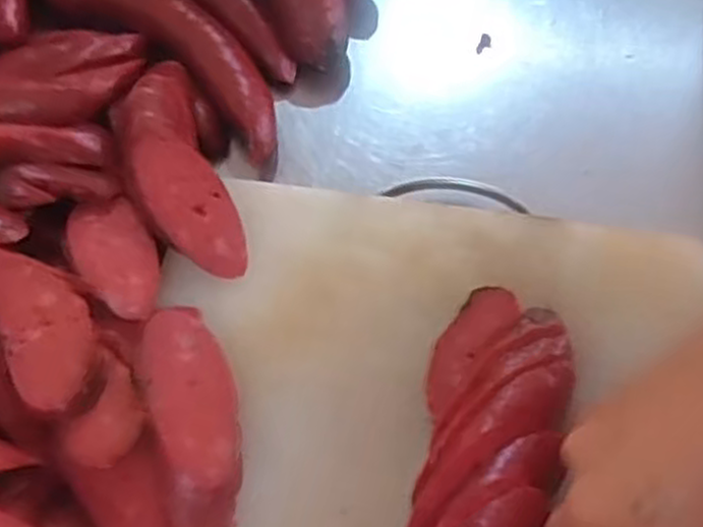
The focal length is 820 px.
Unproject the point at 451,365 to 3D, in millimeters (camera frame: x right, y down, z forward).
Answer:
(47, 48, 388)

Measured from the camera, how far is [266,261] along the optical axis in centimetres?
43.5

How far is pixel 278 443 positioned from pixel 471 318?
0.108 m

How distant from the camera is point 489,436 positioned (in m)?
0.351

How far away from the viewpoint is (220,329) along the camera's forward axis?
0.421m

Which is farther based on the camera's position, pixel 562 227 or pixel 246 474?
pixel 562 227

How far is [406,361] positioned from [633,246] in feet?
0.438

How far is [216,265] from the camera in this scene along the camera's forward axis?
440 mm

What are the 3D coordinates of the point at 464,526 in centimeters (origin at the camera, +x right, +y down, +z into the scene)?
(4.7, 10.7, 33.9)

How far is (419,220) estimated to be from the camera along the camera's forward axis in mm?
445

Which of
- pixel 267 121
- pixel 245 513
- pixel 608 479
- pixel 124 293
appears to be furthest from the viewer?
pixel 267 121

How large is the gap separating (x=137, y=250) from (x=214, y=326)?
61 millimetres

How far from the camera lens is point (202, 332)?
0.418 meters

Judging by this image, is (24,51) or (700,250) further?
(24,51)

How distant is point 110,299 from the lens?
1.375 ft

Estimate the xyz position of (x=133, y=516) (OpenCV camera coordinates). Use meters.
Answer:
(-0.097, 0.113, 0.380)

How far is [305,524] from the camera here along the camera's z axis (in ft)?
1.229

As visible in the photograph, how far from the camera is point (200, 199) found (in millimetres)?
446

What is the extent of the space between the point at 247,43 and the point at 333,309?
0.205m

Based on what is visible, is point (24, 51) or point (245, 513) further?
point (24, 51)

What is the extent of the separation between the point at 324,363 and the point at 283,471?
0.055 metres

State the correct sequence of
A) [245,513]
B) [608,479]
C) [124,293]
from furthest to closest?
[124,293]
[245,513]
[608,479]

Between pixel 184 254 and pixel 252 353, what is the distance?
0.232 feet
